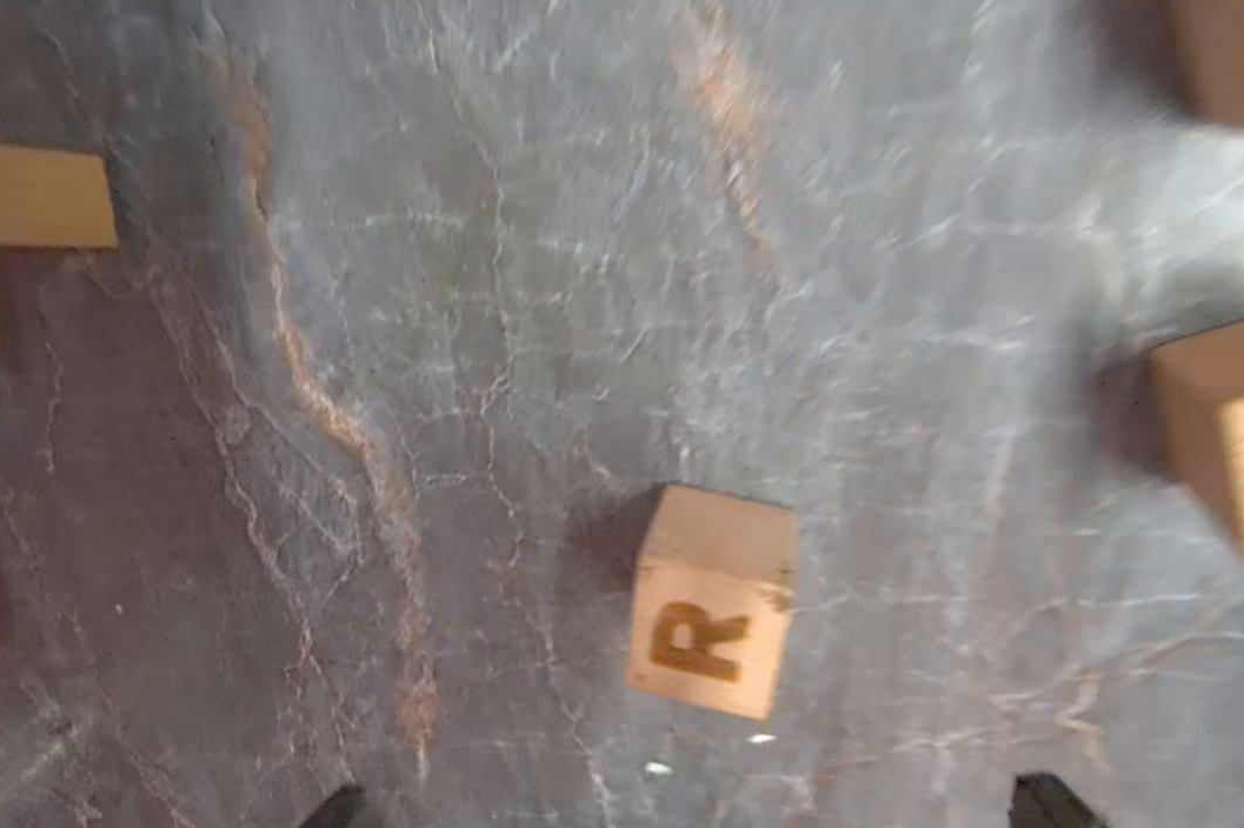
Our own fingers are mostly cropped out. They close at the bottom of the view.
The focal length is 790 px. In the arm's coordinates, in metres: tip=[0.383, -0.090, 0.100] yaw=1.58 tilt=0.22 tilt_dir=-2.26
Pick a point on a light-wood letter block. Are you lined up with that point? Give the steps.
Light-wood letter block: pixel (717, 574)
Going straight down, the gripper lands at: (761, 477)
Error right in the picture ~ -0.006 m
Error up in the picture ~ -0.005 m
Picture right, in the arm's axes = (cos(yaw), sin(yaw)) = (cos(1.58), sin(1.58)) = (-0.009, 1.000)
Picture up, in the arm's axes = (-sin(yaw), cos(yaw)) = (-1.000, -0.009)
Move = error right * picture right + error up * picture up = -0.006 * (-0.009, 1.000) + (-0.005) * (-1.000, -0.009) = (0.005, -0.006) m
Target = tip + move = (0.383, -0.090) + (0.005, -0.006) = (0.388, -0.096) m
Distance to move = sqrt(0.005**2 + (-0.006)**2) = 0.008 m
Lined up (within 0.02 m)? 0.008 < 0.02, so yes
